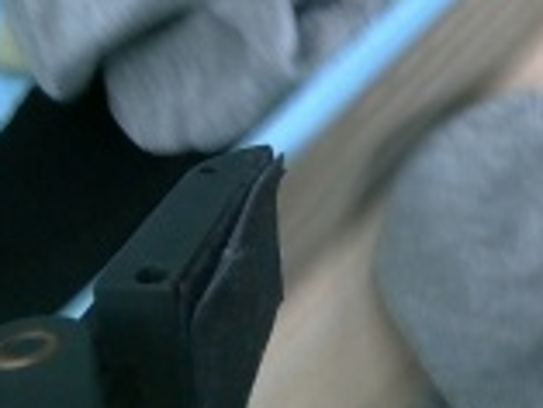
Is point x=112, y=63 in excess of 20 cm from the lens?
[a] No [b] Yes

[a] No

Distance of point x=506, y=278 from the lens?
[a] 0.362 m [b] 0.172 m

[b] 0.172 m

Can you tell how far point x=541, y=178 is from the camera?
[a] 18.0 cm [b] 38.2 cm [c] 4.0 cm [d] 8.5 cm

[a] 18.0 cm

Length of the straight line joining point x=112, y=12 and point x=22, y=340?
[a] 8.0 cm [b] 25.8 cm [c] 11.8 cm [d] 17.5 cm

[a] 8.0 cm

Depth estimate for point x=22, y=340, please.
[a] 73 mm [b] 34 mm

[a] 73 mm

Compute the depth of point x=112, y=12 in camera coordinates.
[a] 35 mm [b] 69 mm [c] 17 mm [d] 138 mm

[d] 138 mm

